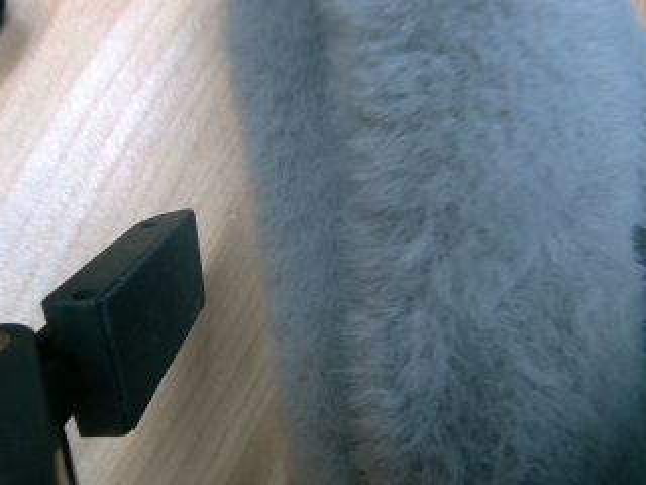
- What distance is the spot at pixel (126, 465) from the camera at? Reply in plain English.
- The spot at pixel (126, 465) sits about 9.6 cm away.
- How far would I have to move to get from the spot at pixel (21, 255) to the spot at pixel (176, 55) in a straight line? Reply in plain English.
- It comes to 6.4 cm.
- The spot at pixel (126, 465) from the spot at pixel (273, 207), distance? Reply in plain English.
- Roughly 6.5 cm in a straight line.
- Say the depth of the spot at pixel (273, 207). Reply in plain English.
- 10.5 cm or so.
- What is the distance between the camera and the spot at pixel (21, 255)? Reply in plain English.
- About 10.3 cm.
- For this image, determine the depth of the spot at pixel (176, 55). Reply in plain English.
- I'd say 12.2 cm.
- Distance of the spot at pixel (9, 67) relative to the spot at pixel (67, 65)? Reply in plain English.
- roughly 1.3 cm
- Give me the range from the camera to the spot at pixel (9, 67). Reply in plain English.
- About 11.3 cm.
